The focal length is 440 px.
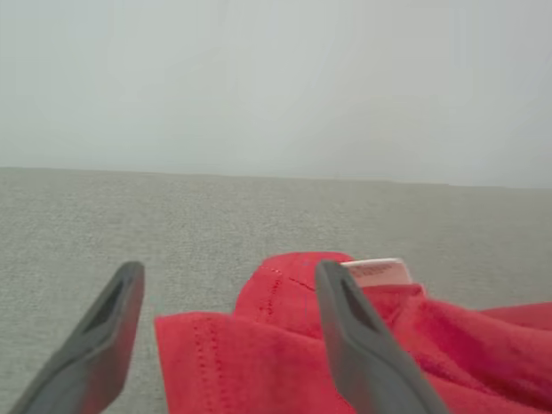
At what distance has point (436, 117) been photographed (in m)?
0.545

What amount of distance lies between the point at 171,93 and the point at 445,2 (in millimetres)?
302

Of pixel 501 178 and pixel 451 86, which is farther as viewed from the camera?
pixel 501 178

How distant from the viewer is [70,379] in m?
0.068

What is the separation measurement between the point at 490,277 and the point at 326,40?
0.318 m

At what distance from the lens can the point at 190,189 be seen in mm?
352

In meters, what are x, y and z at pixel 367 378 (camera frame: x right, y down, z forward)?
(0.016, 0.030, 0.075)

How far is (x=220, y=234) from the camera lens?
286 mm

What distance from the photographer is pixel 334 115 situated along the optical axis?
52.9 centimetres

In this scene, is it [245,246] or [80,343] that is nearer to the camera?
[80,343]

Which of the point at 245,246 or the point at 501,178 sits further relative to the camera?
the point at 501,178

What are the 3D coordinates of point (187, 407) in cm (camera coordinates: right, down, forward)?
(-2.9, 6.5, 13.1)

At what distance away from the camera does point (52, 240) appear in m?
0.263

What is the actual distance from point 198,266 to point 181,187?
124mm

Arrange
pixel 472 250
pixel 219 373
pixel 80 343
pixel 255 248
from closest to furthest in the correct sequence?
1. pixel 80 343
2. pixel 219 373
3. pixel 255 248
4. pixel 472 250

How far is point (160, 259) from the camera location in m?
0.254

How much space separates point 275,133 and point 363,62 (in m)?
0.121

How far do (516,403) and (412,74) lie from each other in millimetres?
438

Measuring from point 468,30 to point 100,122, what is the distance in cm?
41.6

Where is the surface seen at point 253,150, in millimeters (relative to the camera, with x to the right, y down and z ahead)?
(-28, -67, 533)

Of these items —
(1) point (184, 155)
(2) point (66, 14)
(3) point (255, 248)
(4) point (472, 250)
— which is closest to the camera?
(3) point (255, 248)

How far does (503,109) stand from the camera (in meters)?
0.551

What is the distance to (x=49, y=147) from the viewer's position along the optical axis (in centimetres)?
49.8
